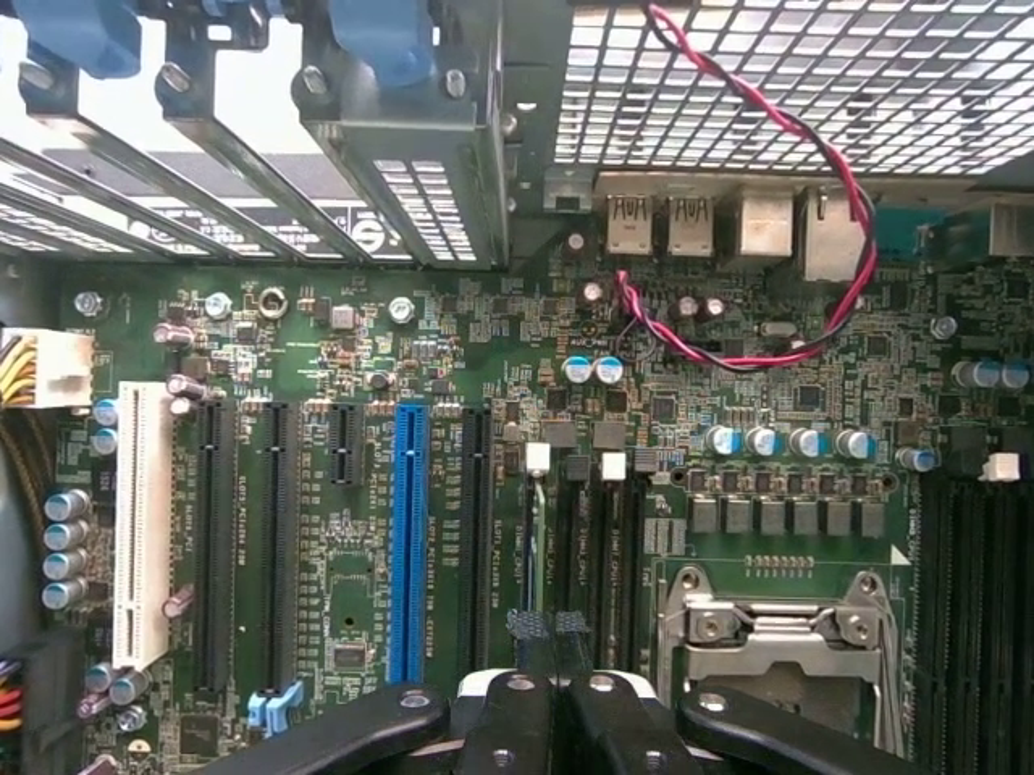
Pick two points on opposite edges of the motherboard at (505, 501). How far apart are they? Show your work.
Actual size ≈ 26.3 cm
Edge pixels: (95, 512), (918, 490)
Apparent size = sqrt((918 - 95)^2 + (512 - 490)^2) = 823 px
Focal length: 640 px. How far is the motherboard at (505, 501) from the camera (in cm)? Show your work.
Distance from the camera = focal length * actual size / apparent size = 640 * 26.3 / 823 = 20.5 cm
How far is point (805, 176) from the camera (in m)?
0.17
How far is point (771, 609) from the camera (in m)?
0.20
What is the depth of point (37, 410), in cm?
19.4
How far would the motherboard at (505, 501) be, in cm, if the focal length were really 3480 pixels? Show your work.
Distance from the camera = focal length * actual size / apparent size = 3480 * 26.3 / 823 = 111.2 cm
